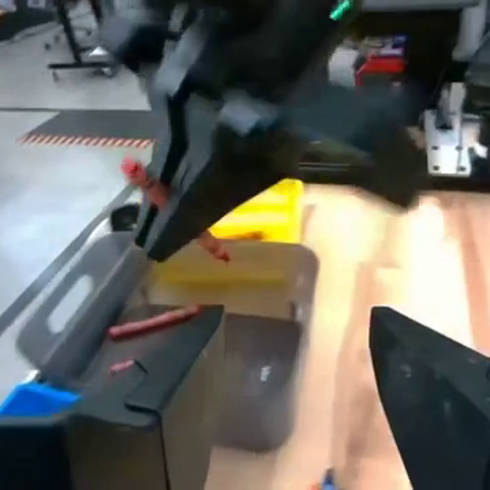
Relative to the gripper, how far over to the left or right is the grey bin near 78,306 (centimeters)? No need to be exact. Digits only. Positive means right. -16
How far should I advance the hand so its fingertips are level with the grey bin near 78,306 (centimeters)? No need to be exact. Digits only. 22
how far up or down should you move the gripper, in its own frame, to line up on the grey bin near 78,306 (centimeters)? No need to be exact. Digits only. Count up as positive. -11
